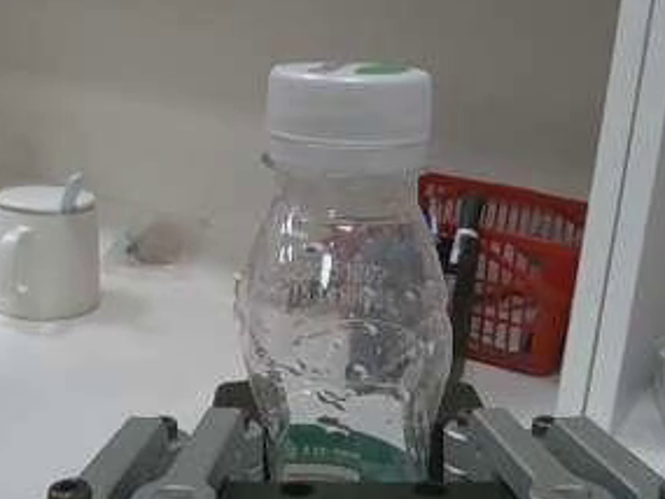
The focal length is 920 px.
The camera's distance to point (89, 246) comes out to seventy-six centimetres.
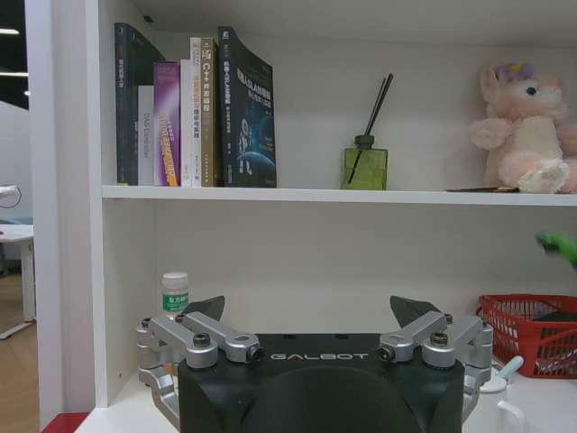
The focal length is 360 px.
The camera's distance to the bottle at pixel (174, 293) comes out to fifty-six centimetres.
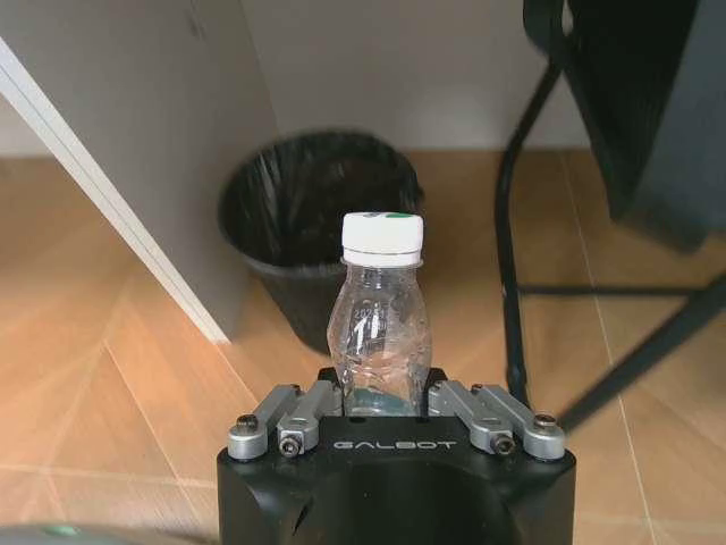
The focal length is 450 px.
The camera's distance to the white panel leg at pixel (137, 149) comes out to fifty-two centimetres.
